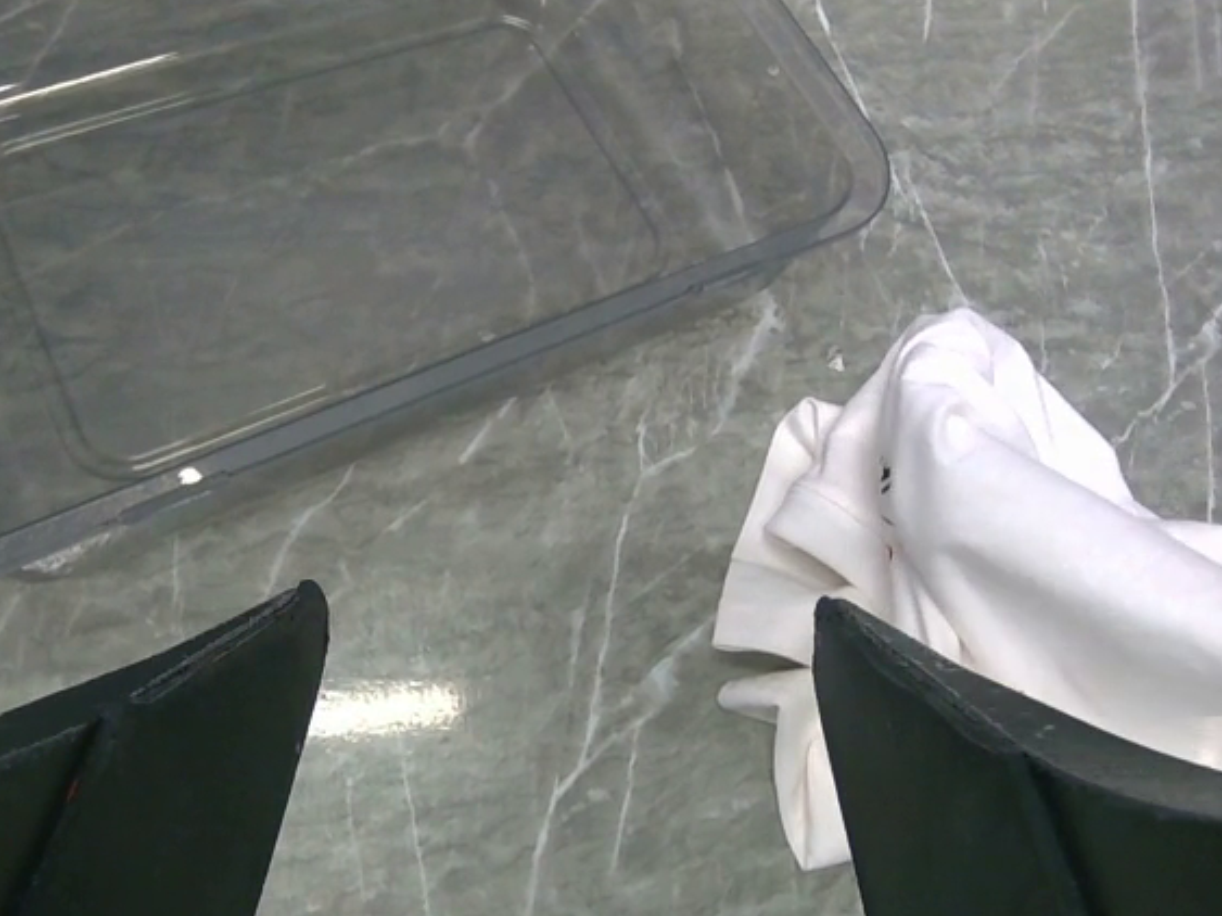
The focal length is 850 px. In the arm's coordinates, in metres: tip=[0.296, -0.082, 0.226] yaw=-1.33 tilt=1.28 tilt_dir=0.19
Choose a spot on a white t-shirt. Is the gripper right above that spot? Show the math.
White t-shirt: pixel (995, 532)
Where the gripper would land: (498, 753)
Error right in the image ≈ 0.156 m
Error up in the image ≈ 0.065 m
Image right, in the arm's axes = (cos(yaw), sin(yaw)) = (cos(-1.33), sin(-1.33)) = (0.238, -0.971)
Image up, in the arm's axes = (-sin(yaw), cos(yaw)) = (0.971, 0.238)
Move = error right × image right + error up × image up = 0.156 × (0.238, -0.971) + 0.065 × (0.971, 0.238) = (0.100, -0.136) m
New position = tip + move = (0.296, -0.082) + (0.100, -0.136) = (0.396, -0.218) m
Distance to move = √(0.100² + (-0.136)²) = 0.169 m
Lined up (within 0.02 m)? 0.169 ≥ 0.02, so no
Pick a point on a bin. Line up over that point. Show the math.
Bin: pixel (346, 229)
Where the gripper would land: (498, 753)
Error right in the image ≈ -0.091 m
Error up in the image ≈ 0.245 m
Image right, in the arm's axes = (cos(yaw), sin(yaw)) = (cos(-1.33), sin(-1.33)) = (0.238, -0.971)
Image up, in the arm's axes = (-sin(yaw), cos(yaw)) = (0.971, 0.238)
Move = error right × image right + error up × image up = -0.091 × (0.238, -0.971) + 0.245 × (0.971, 0.238) = (0.216, 0.147) m
New position = tip + move = (0.296, -0.082) + (0.216, 0.147) = (0.512, 0.065) m
Distance to move = √(0.216² + 0.147²) = 0.261 m
Lined up already (within 0.02 m)? 0.261 ≥ 0.02, so no
